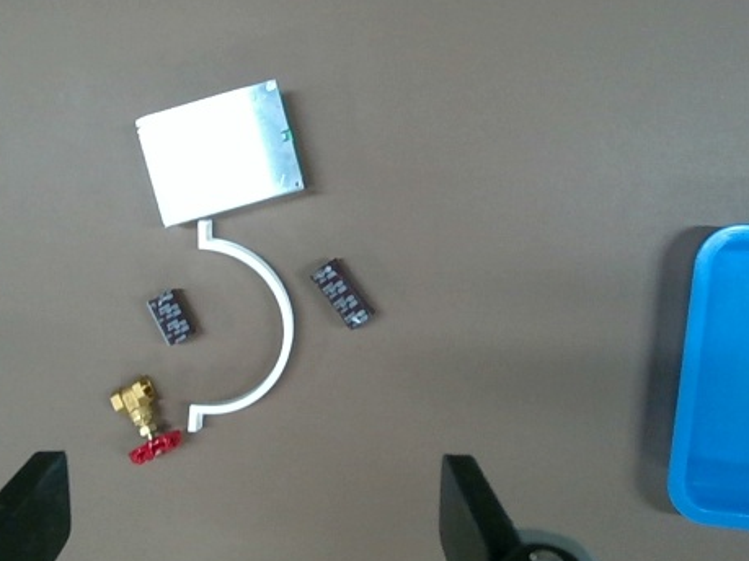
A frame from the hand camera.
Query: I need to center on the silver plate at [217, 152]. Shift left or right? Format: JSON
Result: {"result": "left"}
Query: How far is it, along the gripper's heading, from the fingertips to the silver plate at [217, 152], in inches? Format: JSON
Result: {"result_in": 16}
